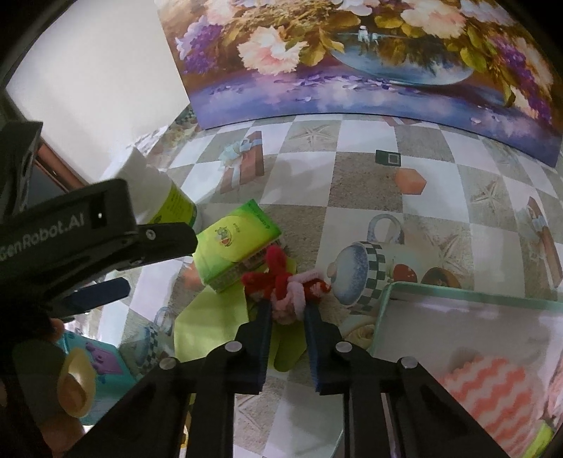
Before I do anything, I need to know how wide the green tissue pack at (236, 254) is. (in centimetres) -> About 6.3 centimetres
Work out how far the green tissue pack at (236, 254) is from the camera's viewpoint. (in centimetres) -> About 14.0 centimetres
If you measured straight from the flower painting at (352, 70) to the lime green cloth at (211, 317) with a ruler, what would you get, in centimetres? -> About 28.7 centimetres
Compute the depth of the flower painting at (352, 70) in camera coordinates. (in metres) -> About 0.176 metres
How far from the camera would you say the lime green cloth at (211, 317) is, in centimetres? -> About 14.9 centimetres
